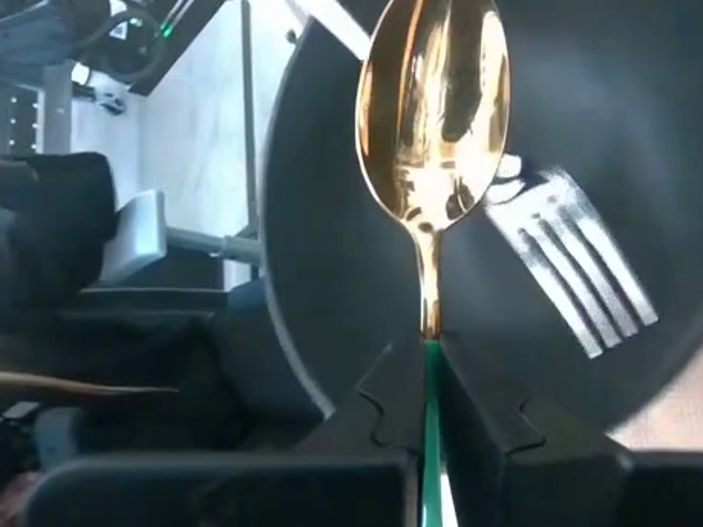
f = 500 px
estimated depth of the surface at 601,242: 15.8 cm.
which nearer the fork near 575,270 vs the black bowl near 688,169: The black bowl.
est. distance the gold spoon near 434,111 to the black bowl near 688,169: 8.4 cm.
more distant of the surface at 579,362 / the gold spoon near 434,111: The surface at 579,362.
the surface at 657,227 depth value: 14.4 cm.
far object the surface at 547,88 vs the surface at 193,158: The surface at 193,158.
